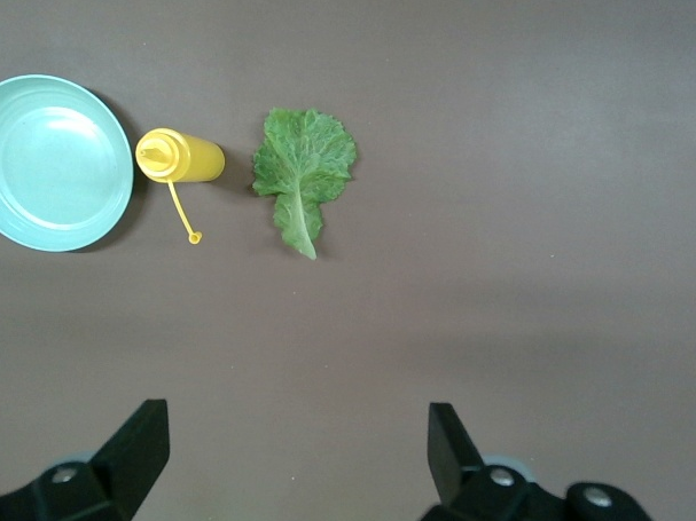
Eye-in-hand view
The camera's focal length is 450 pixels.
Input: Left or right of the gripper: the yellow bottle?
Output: Left.
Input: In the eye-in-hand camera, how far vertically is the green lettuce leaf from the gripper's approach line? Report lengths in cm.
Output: Up by 13.2 cm.
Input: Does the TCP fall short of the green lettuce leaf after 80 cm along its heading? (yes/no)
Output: No.
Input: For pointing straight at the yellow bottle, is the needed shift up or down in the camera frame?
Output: Up.
